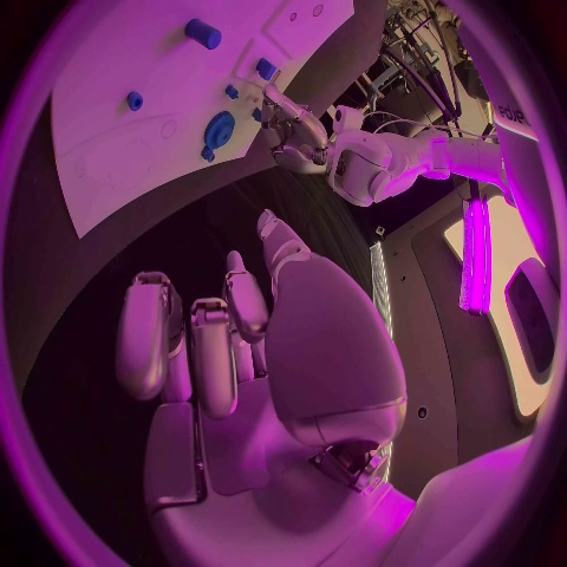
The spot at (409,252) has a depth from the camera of 1.77 meters.
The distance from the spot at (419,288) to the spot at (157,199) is 2.14 meters.
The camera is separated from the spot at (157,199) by 0.22 meters.
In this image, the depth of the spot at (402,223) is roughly 2.17 meters.
